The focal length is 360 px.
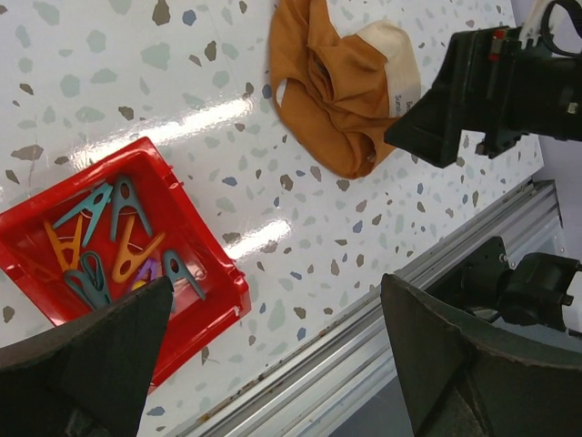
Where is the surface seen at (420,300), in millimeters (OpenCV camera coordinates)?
(38, 24, 108)

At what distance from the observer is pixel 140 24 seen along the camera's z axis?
0.317 metres

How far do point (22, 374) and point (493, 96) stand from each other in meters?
0.310

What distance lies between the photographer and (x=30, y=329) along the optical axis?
286 millimetres

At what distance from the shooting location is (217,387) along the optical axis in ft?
1.194

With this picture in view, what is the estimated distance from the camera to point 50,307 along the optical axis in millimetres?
226

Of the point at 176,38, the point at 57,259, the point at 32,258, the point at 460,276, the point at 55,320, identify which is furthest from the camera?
the point at 460,276

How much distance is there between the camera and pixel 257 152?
377 mm

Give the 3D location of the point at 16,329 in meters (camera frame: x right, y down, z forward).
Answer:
(-0.225, 0.086, 0.281)

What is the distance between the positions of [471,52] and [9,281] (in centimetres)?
38.9

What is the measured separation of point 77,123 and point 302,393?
0.361 metres

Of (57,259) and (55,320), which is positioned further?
(57,259)

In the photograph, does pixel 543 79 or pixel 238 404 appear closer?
pixel 543 79

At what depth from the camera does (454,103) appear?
0.266 meters

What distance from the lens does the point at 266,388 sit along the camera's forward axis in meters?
0.392

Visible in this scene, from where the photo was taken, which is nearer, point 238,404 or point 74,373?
point 74,373

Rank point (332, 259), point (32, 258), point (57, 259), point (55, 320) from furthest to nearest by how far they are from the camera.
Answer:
point (332, 259)
point (57, 259)
point (32, 258)
point (55, 320)

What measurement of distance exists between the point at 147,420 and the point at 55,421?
12.18 inches

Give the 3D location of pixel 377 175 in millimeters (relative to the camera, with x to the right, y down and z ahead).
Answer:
(105, -60, 459)

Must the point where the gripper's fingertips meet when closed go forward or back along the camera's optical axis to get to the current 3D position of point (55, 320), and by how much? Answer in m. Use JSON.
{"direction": "forward", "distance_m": 0.079}

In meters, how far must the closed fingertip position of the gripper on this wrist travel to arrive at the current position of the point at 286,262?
0.251

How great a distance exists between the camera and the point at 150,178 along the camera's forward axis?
11.01 inches

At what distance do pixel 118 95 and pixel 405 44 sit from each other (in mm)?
300

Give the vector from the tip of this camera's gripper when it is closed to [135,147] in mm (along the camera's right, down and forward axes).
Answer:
(-106, -76, 100)

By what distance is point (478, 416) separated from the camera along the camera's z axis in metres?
0.073

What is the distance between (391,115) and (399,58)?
6.1cm

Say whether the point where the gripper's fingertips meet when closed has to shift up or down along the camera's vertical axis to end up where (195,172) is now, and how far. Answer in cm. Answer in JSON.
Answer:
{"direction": "up", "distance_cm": 7.2}
